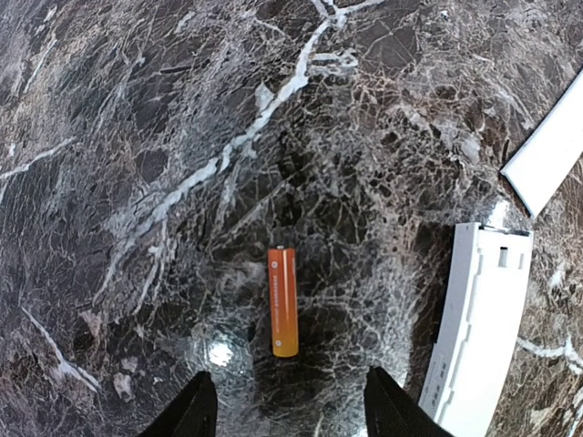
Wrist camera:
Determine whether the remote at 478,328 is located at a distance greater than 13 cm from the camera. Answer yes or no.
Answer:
No.
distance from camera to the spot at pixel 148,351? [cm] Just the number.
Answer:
12.9
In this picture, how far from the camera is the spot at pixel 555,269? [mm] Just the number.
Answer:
113
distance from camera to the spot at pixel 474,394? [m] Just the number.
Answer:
0.093
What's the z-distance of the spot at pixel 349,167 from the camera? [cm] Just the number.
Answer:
12.6
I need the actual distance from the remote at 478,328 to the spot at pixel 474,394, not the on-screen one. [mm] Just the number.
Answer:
29
